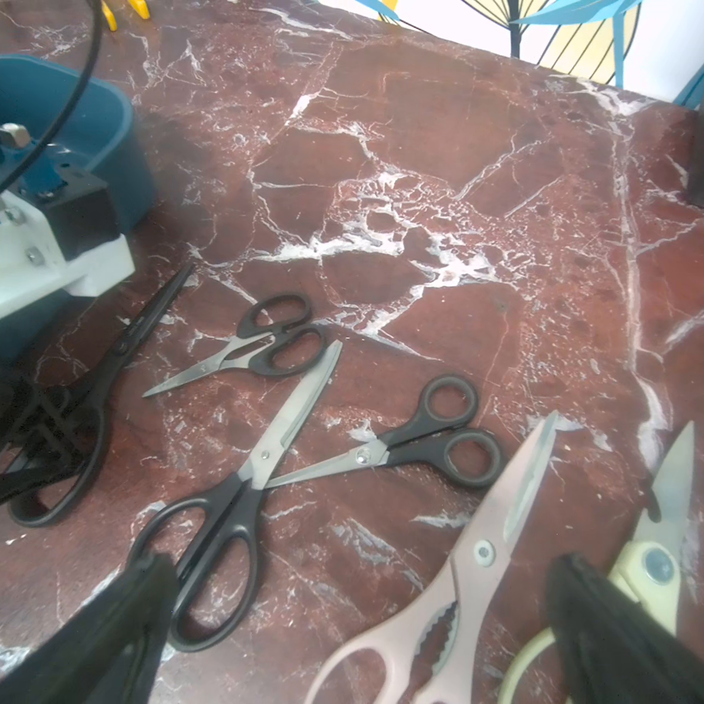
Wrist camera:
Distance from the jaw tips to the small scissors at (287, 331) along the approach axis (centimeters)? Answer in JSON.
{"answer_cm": 18.1}

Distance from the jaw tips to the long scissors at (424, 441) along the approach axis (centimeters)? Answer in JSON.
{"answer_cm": 11.9}

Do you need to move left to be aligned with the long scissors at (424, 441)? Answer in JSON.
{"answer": false}

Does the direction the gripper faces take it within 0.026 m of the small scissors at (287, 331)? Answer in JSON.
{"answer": false}

